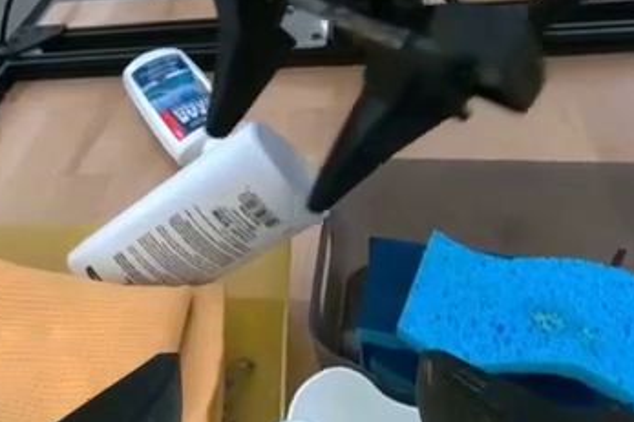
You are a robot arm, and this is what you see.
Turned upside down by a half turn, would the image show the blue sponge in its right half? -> No.
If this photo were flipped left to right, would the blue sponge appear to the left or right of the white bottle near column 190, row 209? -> Left.
